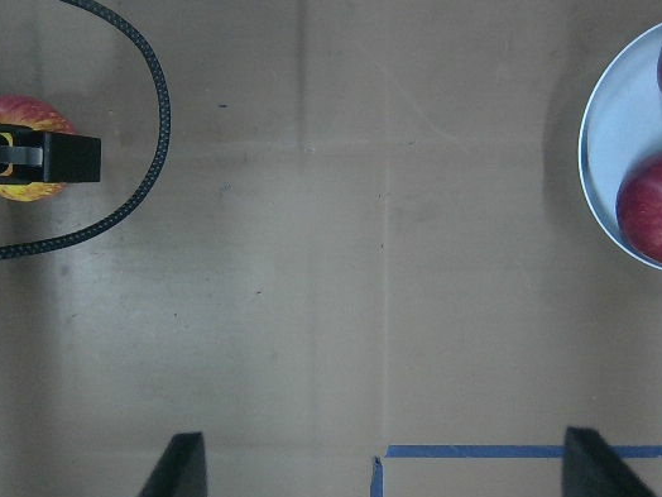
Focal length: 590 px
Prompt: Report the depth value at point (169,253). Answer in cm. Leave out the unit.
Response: 44.8

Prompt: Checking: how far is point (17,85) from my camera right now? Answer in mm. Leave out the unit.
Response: 432

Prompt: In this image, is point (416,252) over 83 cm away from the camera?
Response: No.

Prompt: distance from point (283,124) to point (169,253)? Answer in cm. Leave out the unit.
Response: 13.0

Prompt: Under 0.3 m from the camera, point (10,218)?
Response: No.

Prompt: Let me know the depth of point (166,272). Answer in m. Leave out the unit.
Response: 0.450

